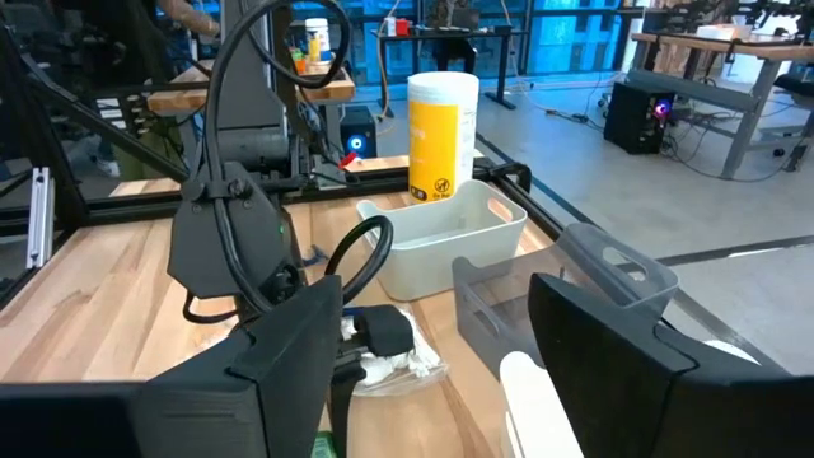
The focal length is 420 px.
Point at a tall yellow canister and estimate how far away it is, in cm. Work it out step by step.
Location: (441, 90)
Edges: (410, 136), (475, 136)
Size in pixels = 475 − 410 = 65 px
Real size ≈ 10.0 cm
Depth = focal length × real size / size in pixels = 420 × 10.0 / 65 = 64.6 cm
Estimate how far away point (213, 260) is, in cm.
22.7
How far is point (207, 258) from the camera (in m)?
0.226
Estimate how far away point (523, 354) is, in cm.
32.4
